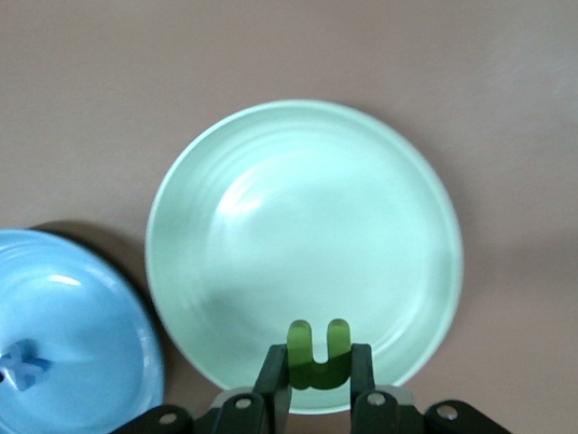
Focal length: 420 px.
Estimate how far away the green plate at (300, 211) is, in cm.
26.3
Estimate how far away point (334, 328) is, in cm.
15.0
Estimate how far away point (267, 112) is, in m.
0.250
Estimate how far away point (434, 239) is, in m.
0.257
